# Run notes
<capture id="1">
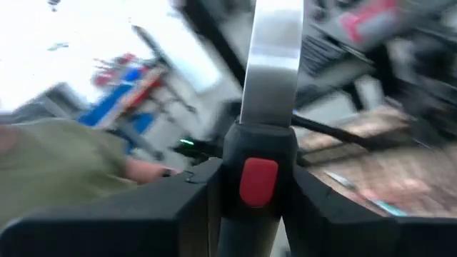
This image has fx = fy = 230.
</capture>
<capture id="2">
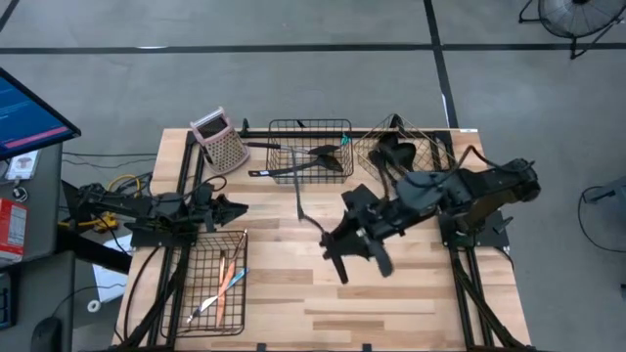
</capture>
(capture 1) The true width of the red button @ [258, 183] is 1.2 cm.
